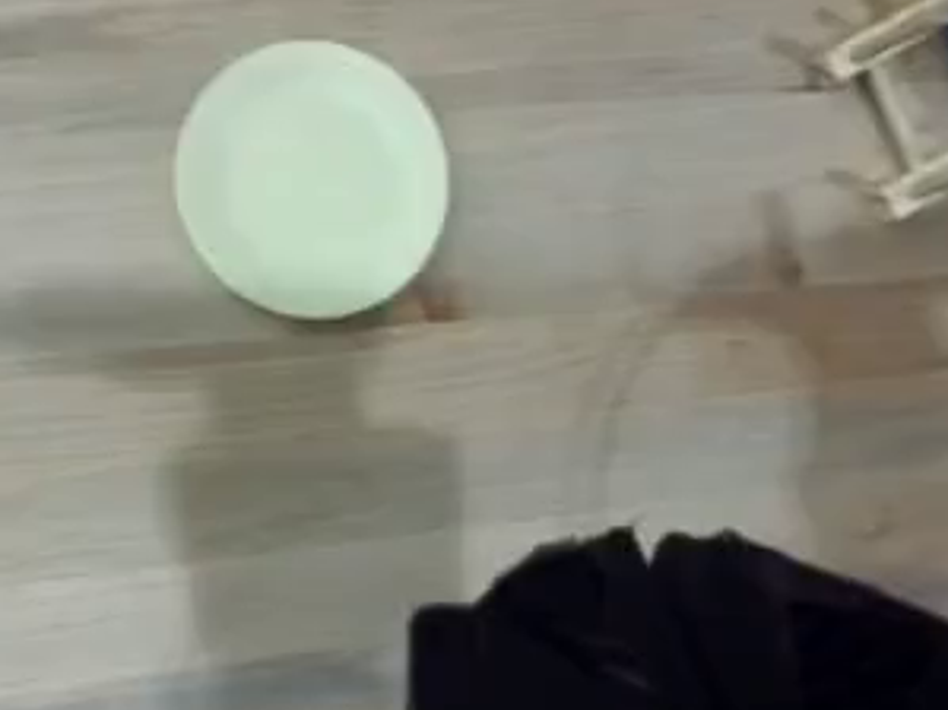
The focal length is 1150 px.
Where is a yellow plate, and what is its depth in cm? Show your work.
Pixel: (312, 160)
Endpoints: (310, 42), (310, 318)
Size in the image = 318 - 42 = 276 px
Physical size: about 11.4 cm
Distance = focal length * physical size / size in the image = 1150 * 11.4 / 276 = 47.5 cm
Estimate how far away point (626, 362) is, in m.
0.523
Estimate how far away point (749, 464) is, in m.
0.538
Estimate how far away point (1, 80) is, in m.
0.467
